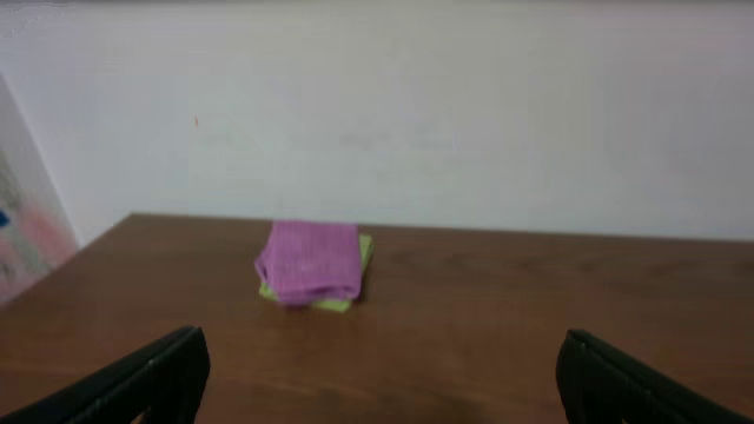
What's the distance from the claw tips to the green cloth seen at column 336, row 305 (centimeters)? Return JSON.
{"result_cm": 42.3}
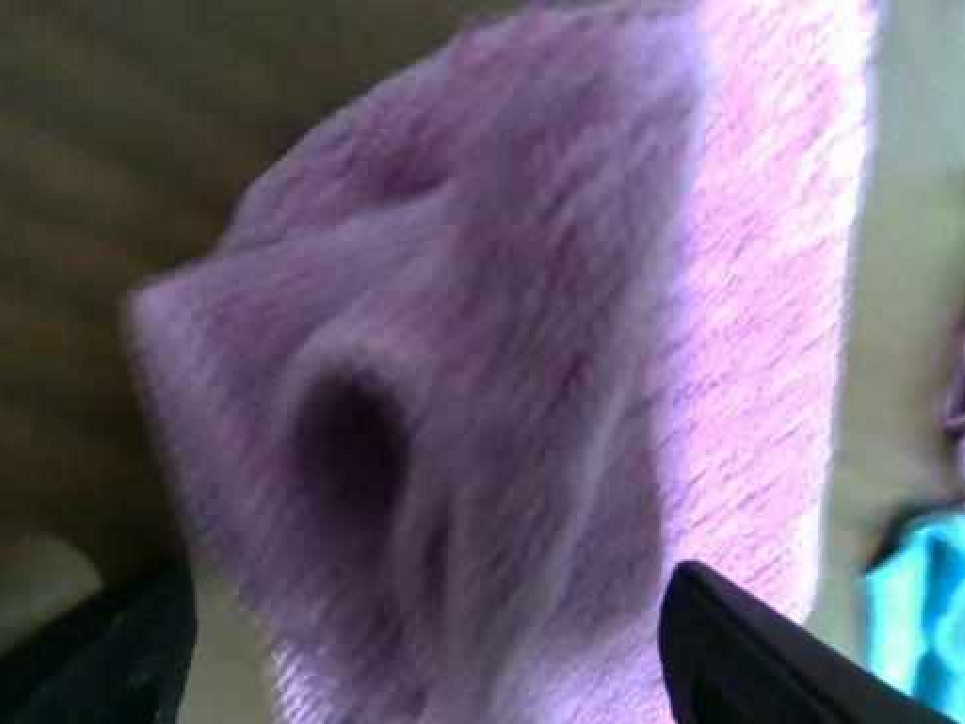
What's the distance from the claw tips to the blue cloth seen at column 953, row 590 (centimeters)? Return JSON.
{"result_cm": 41.5}
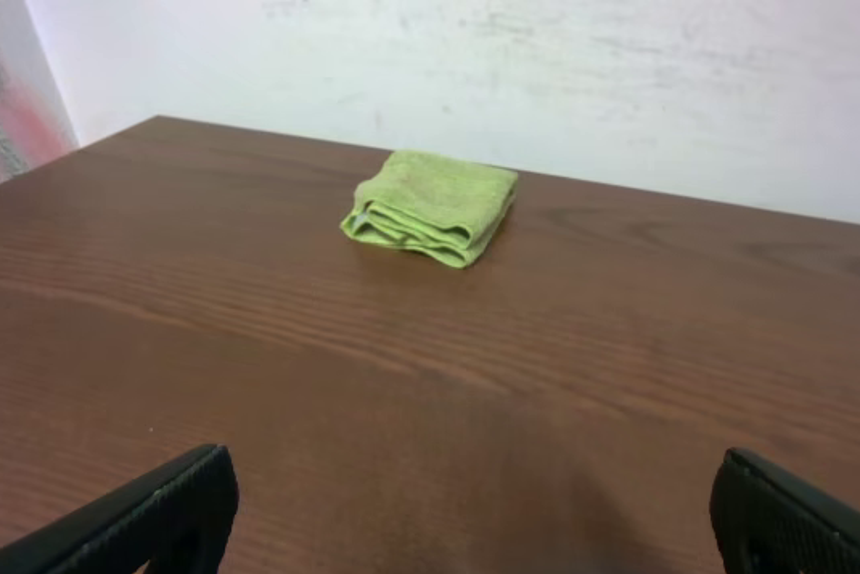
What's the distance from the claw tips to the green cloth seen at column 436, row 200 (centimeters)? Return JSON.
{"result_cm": 39.2}
